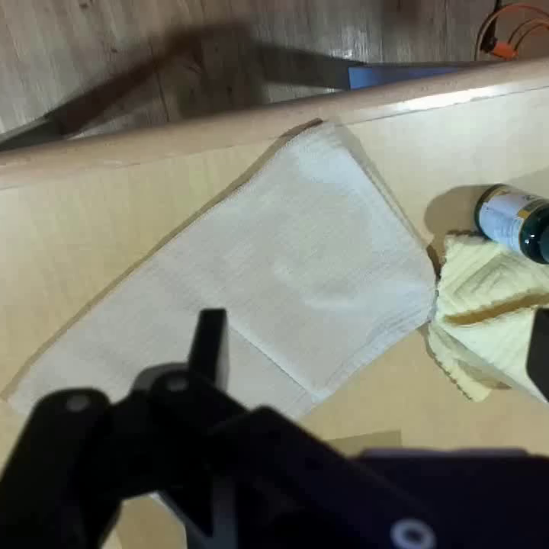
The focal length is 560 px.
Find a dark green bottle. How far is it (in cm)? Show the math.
Position in the image: (527, 222)
Edges: (526, 255), (545, 199)
Apparent size = √((545 − 526)² + (255 − 199)²) = 59 px
Real size ≈ 4.6 cm
Depth = focal length × real size ÷ apparent size = 560 × 4.6 ÷ 59 = 43.7 cm
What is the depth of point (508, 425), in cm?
61.5
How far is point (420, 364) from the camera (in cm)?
56.3
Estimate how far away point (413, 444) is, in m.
0.598
